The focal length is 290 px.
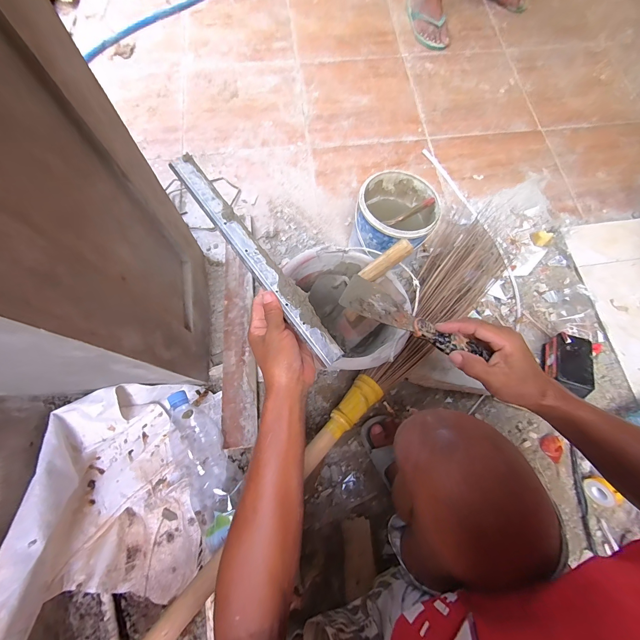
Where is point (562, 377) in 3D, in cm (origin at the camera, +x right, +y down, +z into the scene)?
(48.8, 11.6, 59.2)

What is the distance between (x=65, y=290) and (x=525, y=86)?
1.418 metres

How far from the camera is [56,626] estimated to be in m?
0.465

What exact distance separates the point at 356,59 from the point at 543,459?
1294 millimetres

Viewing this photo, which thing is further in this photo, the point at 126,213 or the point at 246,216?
the point at 246,216

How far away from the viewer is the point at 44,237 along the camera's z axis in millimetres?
257

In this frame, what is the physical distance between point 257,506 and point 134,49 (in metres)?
1.410

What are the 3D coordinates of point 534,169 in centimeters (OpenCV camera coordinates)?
(65.2, -45.8, 89.5)

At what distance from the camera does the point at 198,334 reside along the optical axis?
2.067 feet

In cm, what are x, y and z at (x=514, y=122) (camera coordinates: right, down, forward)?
(63.7, -64.6, 96.5)

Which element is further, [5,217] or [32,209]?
[32,209]

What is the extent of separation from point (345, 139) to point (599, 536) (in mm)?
1135

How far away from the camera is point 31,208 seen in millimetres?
251

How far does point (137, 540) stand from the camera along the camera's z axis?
0.520 metres

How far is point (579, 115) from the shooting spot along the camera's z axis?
959 mm

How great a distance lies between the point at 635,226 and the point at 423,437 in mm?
969

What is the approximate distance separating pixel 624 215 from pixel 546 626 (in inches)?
42.81

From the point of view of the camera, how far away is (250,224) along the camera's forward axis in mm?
813

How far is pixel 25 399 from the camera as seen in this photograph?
0.480m

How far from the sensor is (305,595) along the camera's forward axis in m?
0.515

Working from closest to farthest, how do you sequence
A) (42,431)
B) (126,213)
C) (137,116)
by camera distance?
(126,213), (42,431), (137,116)

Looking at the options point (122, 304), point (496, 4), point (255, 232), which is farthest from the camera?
point (496, 4)

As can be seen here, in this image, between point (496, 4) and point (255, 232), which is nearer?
point (255, 232)
